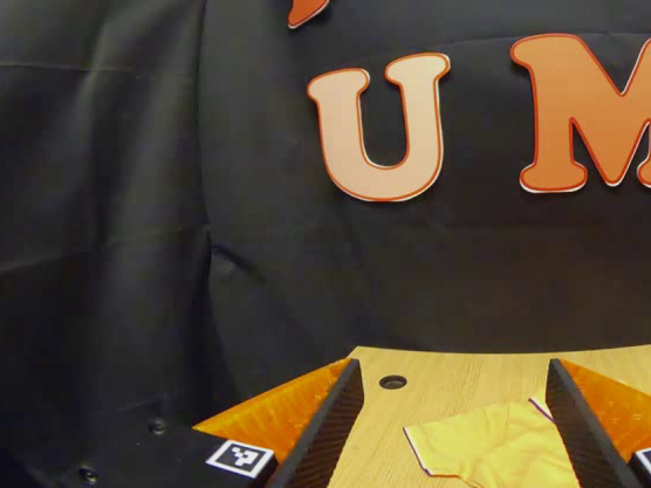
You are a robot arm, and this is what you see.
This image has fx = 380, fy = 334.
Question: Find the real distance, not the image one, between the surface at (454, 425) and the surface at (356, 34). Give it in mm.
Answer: 922 mm

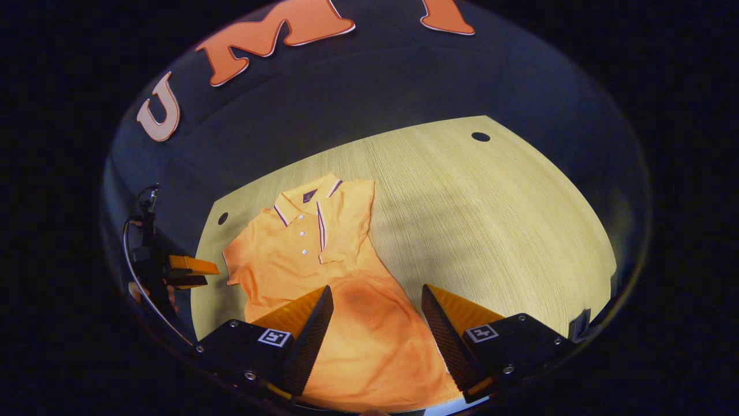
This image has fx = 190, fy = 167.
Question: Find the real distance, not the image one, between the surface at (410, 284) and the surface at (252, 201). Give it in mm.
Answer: 506 mm

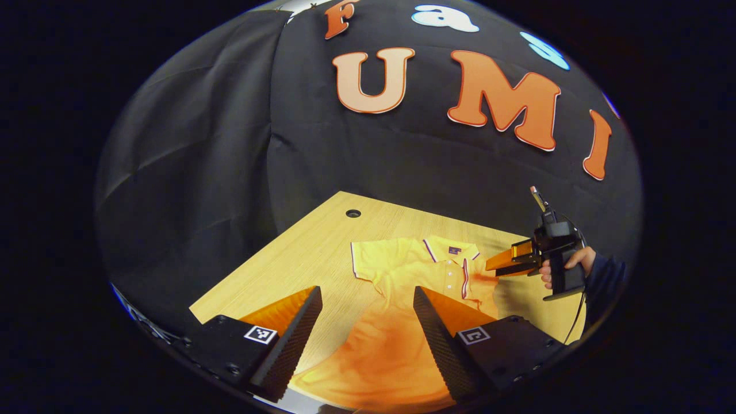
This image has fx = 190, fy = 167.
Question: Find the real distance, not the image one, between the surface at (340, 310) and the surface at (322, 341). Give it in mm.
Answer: 93 mm

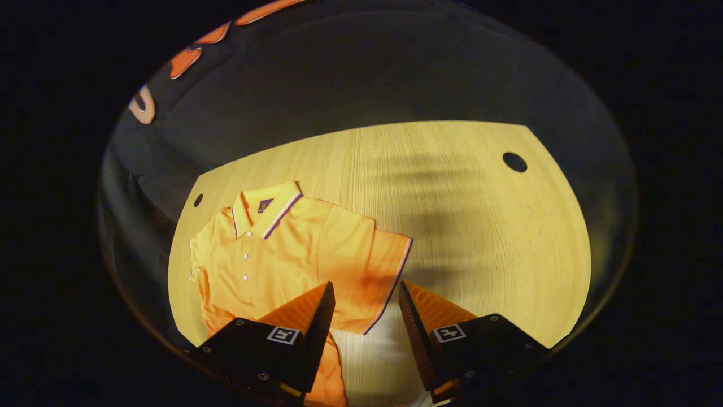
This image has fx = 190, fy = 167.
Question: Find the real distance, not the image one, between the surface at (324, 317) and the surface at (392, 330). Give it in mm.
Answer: 118 mm

